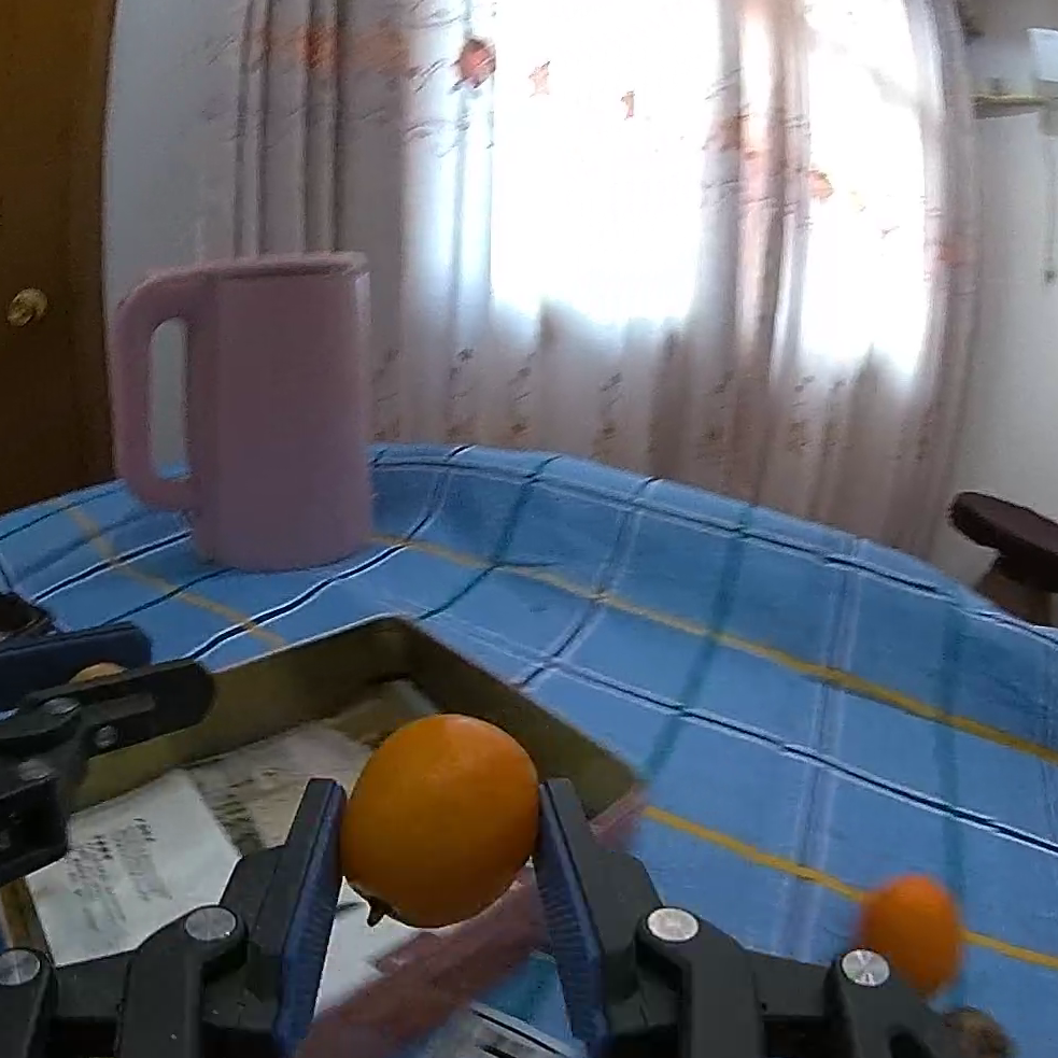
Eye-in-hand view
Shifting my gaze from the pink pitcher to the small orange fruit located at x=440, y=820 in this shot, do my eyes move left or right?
right
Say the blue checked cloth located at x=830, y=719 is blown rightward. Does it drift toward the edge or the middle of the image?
the edge
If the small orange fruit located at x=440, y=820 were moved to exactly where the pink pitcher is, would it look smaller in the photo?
yes
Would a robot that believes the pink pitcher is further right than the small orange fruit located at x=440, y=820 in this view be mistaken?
yes
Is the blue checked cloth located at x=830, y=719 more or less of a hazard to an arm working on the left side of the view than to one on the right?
less
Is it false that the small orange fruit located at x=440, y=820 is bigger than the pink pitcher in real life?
yes
